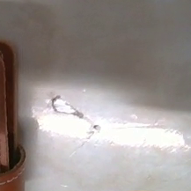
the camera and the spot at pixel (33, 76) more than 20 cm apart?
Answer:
no
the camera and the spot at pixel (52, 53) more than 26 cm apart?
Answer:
no
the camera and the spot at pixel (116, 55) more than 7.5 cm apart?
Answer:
yes
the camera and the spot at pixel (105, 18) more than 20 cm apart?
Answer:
no
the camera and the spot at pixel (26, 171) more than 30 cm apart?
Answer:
no
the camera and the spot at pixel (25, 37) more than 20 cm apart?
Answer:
no
